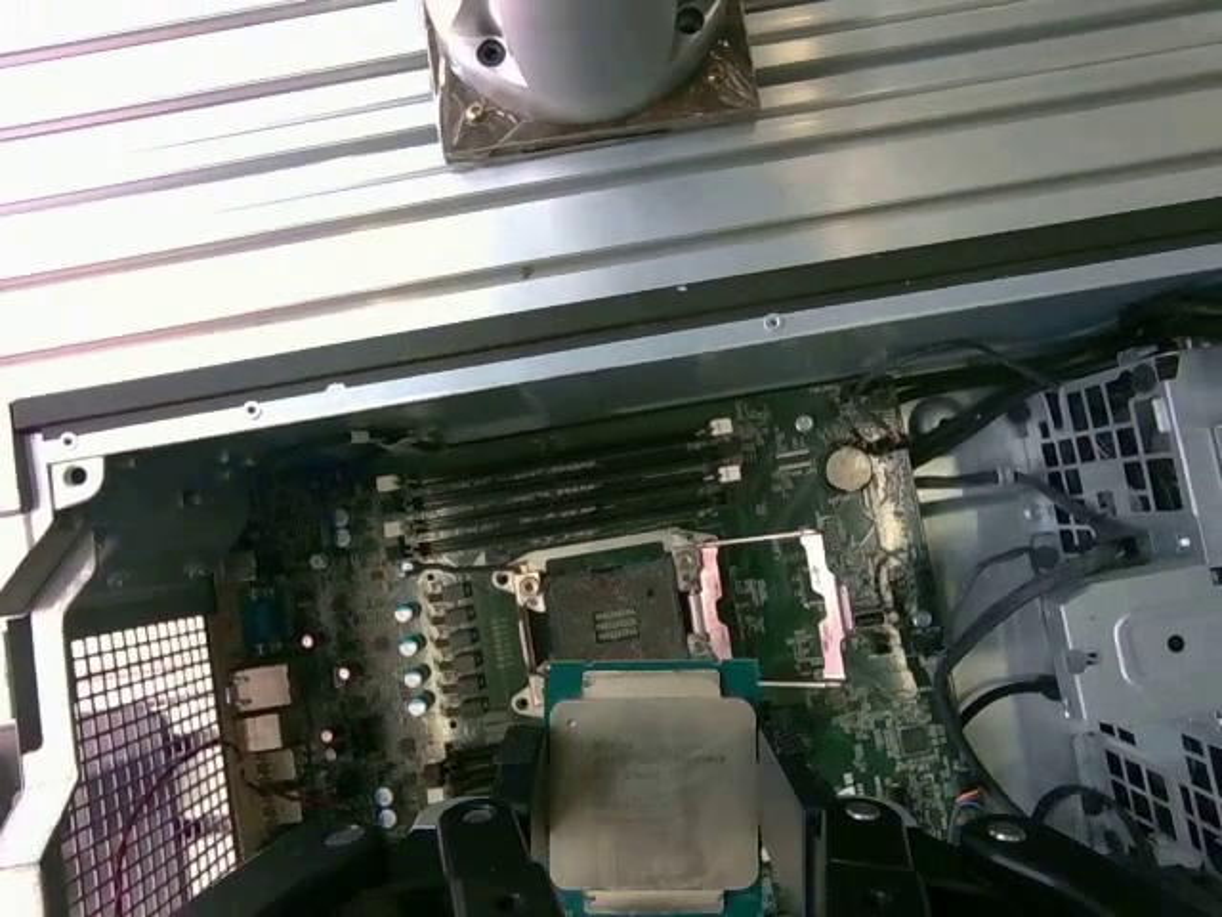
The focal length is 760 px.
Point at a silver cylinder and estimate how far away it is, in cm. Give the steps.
Location: (562, 62)
Edges: (449, 62), (699, 62)
Size in pixels = 699 - 449 = 250 px
Real size ≈ 12.0 cm
Depth = focal length * real size / size in pixels = 760 * 12.0 / 250 = 36.5 cm
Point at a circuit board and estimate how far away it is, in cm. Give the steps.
Location: (384, 549)
Edges: (293, 669), (935, 604)
Size in pixels = sqrt((935 - 293)^2 + (669 - 604)^2) = 645 px
Real size ≈ 28.3 cm
Depth = focal length * real size / size in pixels = 760 * 28.3 / 645 = 33.3 cm
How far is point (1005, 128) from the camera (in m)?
0.374
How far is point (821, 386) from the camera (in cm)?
34.4
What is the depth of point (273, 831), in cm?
31.7
